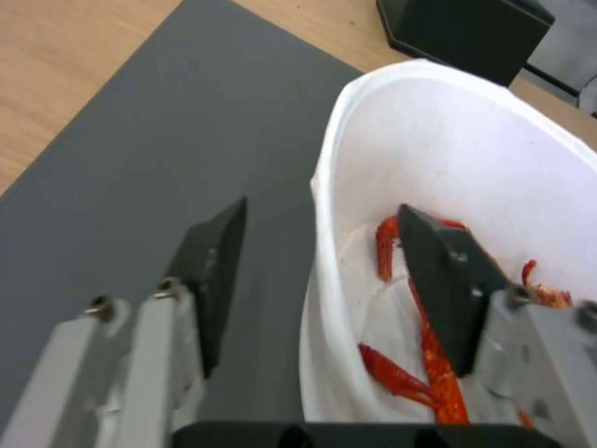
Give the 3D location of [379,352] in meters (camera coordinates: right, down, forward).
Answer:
(0.048, 0.057, 0.179)

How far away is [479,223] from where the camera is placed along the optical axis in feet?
0.696

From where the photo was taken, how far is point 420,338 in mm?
190

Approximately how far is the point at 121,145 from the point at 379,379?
0.194 metres

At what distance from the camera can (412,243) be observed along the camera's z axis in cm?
11.9

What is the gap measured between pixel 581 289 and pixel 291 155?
0.667ft

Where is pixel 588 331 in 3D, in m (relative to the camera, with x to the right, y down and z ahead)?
(0.067, 0.019, 0.070)

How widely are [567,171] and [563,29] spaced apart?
10.670ft

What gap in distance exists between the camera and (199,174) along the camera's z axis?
207 mm

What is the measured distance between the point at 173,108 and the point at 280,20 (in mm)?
188

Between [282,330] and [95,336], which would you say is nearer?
[95,336]

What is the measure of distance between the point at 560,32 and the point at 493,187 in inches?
127.99

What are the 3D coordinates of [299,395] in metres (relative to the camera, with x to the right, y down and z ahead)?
(0.000, 0.068, 0.159)

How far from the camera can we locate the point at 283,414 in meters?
0.152

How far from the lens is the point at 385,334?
186mm

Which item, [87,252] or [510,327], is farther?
[87,252]

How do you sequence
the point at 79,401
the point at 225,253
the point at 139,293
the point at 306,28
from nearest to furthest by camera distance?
1. the point at 79,401
2. the point at 225,253
3. the point at 139,293
4. the point at 306,28

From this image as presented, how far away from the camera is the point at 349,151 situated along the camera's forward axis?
0.169 m

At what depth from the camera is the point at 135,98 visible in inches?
8.69

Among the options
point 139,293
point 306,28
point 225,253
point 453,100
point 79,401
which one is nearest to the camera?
point 79,401

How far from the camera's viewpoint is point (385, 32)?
0.443 m

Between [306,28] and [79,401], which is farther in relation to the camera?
[306,28]

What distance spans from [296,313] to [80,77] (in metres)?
0.199
